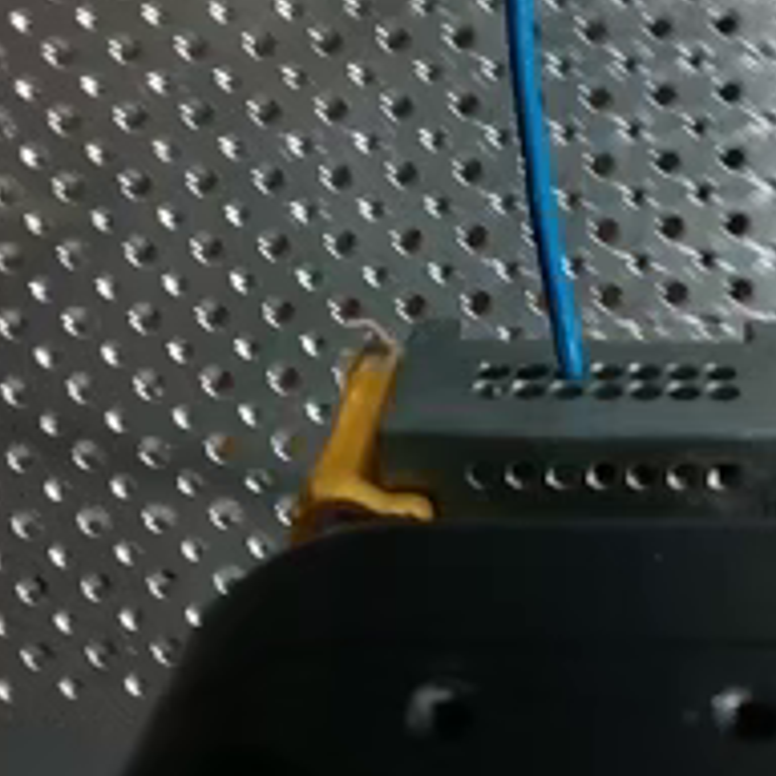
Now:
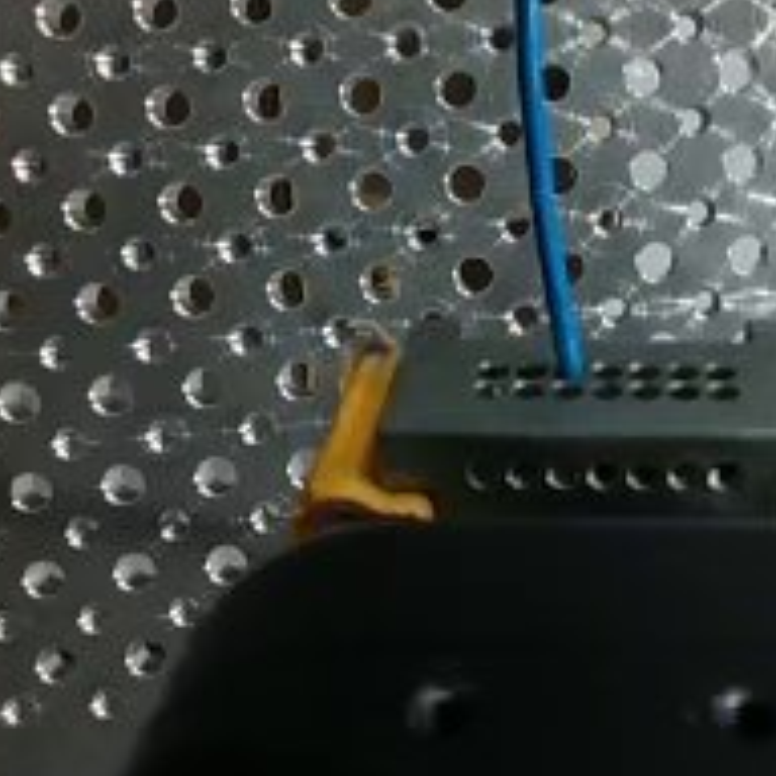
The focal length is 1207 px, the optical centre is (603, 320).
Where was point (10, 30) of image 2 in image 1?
[430, 183]
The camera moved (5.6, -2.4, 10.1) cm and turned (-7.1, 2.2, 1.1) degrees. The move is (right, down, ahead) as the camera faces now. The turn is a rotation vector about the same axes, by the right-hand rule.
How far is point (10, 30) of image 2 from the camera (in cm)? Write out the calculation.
Match in image 1: (430, 183)
Lens distortion: small
With the camera's turn undone = (430, 183) rotated by (7.1, -2.2, -1.1) degrees = (374, 31)
Shift in x = 374 - 10 = 364 px
Pixels from centre = 374 - 603 = -229 px
Depth = (focal length * move right - pixels from centre * move ahead) / shift = (1207 * 5.6 - (-229) * 10.1) / 364 = (6759.2 - (-2312.9)) / 364 = 9072.1 / 364 = 24.9 cm
